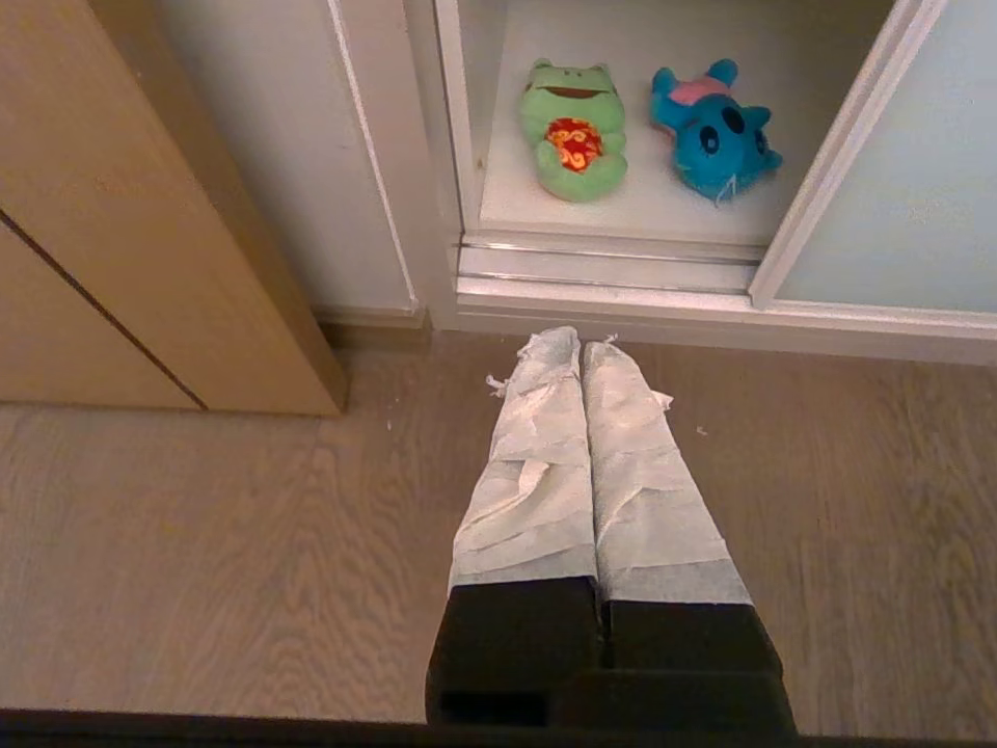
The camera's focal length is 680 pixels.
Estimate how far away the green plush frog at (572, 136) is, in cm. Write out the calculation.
Actual size ~ 15.9 cm
Opposite edges: (568, 68), (577, 201)
Size in the image = sqrt((577 - 568)**2 + (201 - 68)**2) = 133 px
Distance = focal length * actual size / size in the image = 680 * 15.9 / 133 = 81.3 cm
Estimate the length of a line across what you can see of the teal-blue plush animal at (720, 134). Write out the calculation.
Actual size ~ 14.6 cm
Opposite edges: (694, 79), (745, 188)
Size in the image = sqrt((745 - 694)**2 + (188 - 79)**2) = 120 px
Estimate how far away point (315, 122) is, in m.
0.512
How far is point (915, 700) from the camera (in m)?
0.636
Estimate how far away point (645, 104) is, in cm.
86.3
